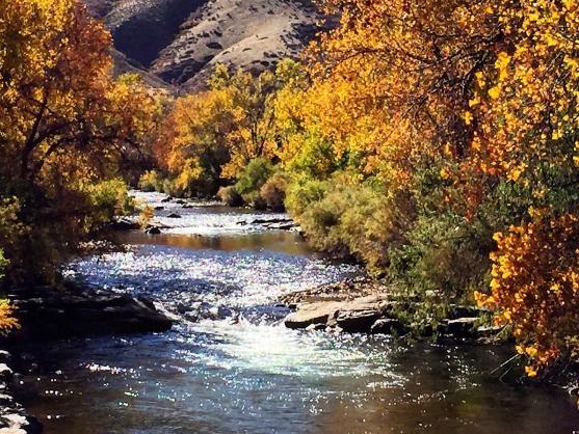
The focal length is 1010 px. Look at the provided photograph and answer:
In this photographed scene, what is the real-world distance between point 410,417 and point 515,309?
4.27 metres

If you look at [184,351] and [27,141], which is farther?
[27,141]

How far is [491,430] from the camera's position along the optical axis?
21.4 metres

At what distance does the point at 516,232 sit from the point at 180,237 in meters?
38.5

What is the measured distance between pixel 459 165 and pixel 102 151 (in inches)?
681

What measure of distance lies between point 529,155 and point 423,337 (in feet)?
48.9

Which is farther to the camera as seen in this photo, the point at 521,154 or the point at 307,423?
the point at 307,423

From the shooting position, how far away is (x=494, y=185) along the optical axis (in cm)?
2391

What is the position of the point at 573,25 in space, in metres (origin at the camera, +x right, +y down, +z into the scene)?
(3.25, -2.20, 11.64)

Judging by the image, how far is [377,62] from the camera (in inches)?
916

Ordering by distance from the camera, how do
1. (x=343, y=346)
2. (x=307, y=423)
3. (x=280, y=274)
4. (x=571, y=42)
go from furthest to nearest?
(x=280, y=274), (x=343, y=346), (x=307, y=423), (x=571, y=42)

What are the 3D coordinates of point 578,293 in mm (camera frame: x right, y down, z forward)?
(5303, 1383, 19068)

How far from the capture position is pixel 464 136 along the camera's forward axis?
2284 centimetres

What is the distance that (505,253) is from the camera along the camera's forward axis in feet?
64.3

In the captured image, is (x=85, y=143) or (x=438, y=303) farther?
(x=85, y=143)

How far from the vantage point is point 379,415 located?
73.6ft

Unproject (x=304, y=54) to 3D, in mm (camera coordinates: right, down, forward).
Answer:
(413, -4578, 28312)

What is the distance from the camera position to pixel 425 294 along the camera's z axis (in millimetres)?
30032

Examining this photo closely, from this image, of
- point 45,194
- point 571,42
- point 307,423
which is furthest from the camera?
point 45,194

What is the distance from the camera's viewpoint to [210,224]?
63.5 m

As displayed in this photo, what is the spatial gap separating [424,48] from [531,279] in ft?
18.9

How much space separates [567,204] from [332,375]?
28.8 ft

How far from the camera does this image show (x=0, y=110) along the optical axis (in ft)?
117
